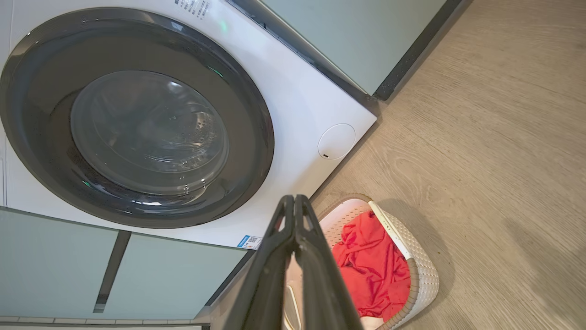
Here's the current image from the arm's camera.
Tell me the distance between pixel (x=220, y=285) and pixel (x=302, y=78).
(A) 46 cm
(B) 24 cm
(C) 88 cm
C

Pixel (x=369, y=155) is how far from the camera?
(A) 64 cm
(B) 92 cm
A

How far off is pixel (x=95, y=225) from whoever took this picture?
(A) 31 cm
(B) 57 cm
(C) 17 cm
B

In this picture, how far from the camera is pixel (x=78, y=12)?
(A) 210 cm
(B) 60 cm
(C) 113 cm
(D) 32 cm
D

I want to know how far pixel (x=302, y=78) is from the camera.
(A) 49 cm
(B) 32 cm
A

